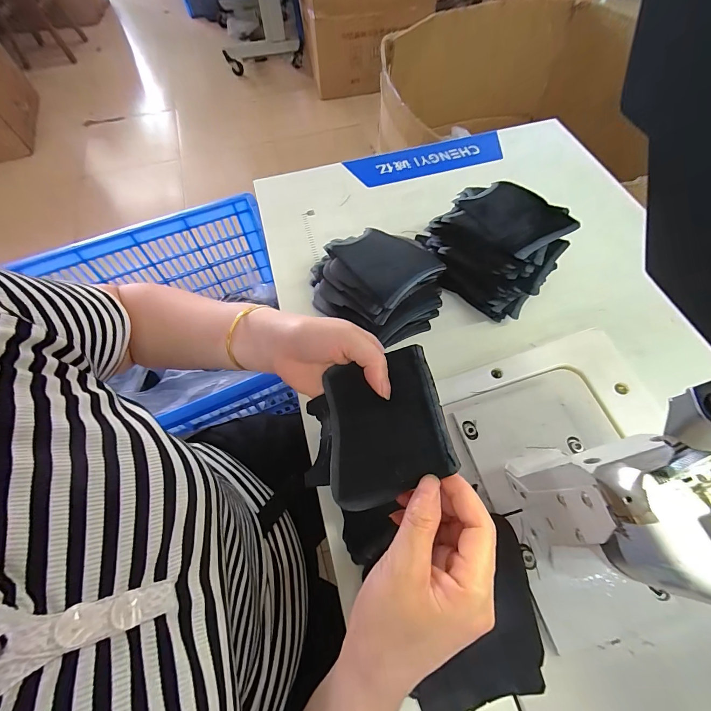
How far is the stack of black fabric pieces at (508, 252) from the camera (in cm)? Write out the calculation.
Edges: (532, 191), (461, 298)
Physical size ~ 15.9 cm
Size in the image = sqrt((532 - 461)**2 + (298 - 191)**2) = 128 px
Focal length ~ 340 px
Depth = focal length * physical size / size in the image = 340 * 15.9 / 128 = 42.2 cm
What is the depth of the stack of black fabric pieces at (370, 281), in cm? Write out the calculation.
Edges: (324, 249), (440, 309)
Physical size ~ 15.6 cm
Size in the image = sqrt((440 - 324)**2 + (309 - 249)**2) = 131 px
Depth = focal length * physical size / size in the image = 340 * 15.6 / 131 = 40.5 cm
